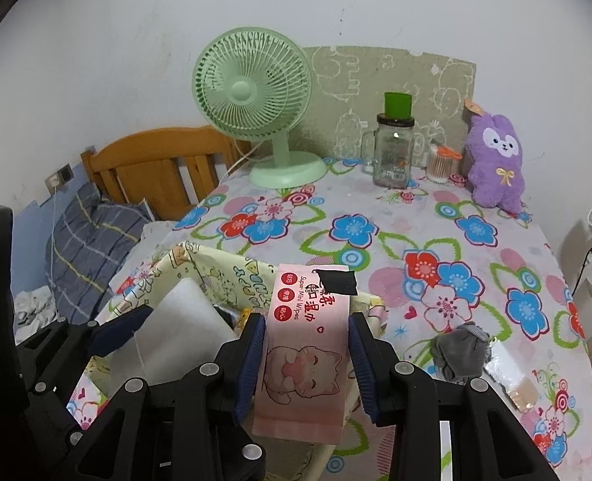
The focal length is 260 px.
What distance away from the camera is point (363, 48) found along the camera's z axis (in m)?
0.430

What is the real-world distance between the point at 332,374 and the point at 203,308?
0.082 m

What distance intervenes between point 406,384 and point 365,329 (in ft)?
0.121

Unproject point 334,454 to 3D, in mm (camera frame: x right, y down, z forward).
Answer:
(30, 176, 155)

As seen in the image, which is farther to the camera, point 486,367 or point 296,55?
point 296,55

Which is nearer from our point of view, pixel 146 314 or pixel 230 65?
pixel 146 314

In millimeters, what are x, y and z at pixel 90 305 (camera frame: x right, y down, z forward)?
(-675, 197, 616)

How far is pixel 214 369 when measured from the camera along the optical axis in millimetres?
75

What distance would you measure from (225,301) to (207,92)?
1.145 ft

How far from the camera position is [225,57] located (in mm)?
324

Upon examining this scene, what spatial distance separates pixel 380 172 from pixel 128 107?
0.881 m

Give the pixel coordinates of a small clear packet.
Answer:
(509, 376)

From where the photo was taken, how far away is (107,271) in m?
0.684

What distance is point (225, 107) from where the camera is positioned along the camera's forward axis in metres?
0.384

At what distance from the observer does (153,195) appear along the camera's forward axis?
88.9 centimetres

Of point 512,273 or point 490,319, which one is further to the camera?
point 512,273

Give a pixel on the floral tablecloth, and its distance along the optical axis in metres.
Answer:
(391, 228), 0.377 metres

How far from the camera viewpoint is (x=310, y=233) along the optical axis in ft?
1.272

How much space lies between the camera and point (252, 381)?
0.270 feet
